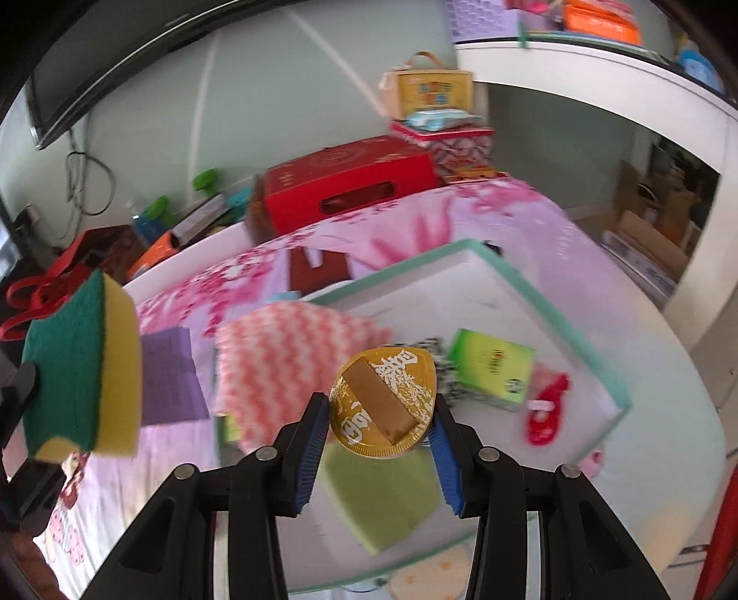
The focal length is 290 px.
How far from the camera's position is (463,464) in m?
0.069

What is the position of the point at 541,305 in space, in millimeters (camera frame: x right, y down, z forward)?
(153, 2, 220)

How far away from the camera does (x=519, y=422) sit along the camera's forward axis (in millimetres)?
175

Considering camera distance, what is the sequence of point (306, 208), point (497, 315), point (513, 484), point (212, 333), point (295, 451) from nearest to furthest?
1. point (513, 484)
2. point (295, 451)
3. point (497, 315)
4. point (212, 333)
5. point (306, 208)

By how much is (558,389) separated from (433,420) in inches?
5.06

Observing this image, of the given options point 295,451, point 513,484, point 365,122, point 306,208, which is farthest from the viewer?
point 365,122

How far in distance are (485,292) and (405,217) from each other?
0.181m

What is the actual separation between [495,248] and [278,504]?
1.088 ft

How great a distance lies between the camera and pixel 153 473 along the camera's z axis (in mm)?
187

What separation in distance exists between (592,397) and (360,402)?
197 millimetres

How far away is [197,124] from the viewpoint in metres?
0.520

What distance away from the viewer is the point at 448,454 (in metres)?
0.078

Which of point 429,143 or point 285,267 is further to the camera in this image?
point 429,143

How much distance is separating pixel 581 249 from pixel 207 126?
2.677 feet

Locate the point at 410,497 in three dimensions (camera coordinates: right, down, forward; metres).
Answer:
(0.026, 0.126, 0.148)

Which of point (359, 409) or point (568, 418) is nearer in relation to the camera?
point (359, 409)

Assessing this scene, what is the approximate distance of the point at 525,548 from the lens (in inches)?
1.40

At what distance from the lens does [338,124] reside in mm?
646

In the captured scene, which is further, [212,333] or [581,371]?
[212,333]

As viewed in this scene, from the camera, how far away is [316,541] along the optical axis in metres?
0.142

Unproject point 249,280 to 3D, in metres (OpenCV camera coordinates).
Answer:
(-0.167, -0.030, 0.374)

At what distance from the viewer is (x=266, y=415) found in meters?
0.177

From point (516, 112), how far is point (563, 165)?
1.165ft
